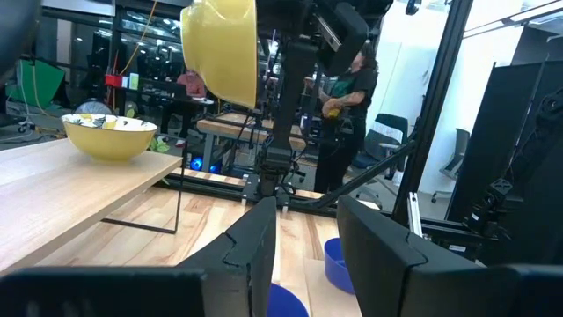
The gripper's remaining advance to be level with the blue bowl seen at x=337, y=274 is 0.288 metres.
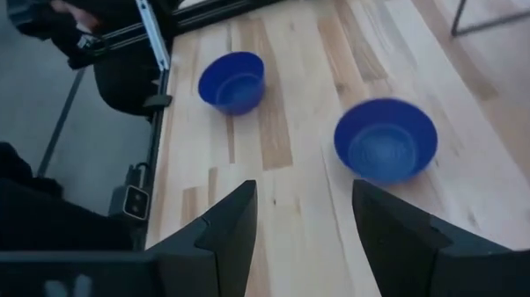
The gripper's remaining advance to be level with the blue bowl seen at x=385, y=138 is 0.266 metres.
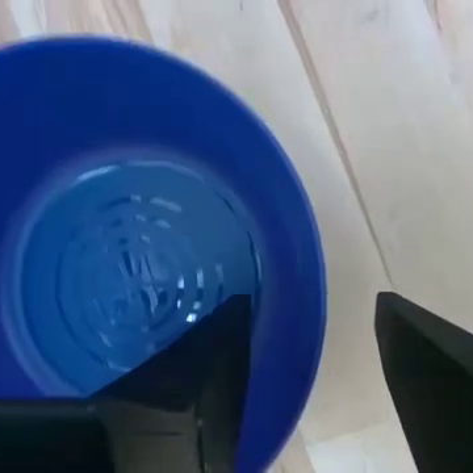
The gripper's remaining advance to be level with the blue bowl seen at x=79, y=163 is 0.040 metres.
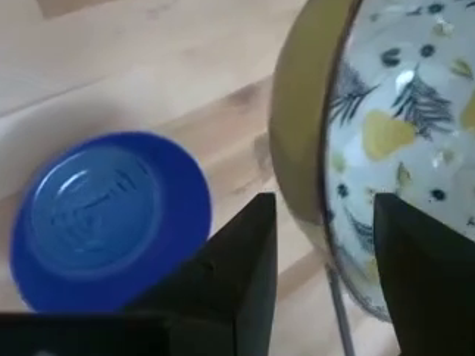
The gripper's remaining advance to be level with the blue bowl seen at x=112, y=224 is 0.170 metres.
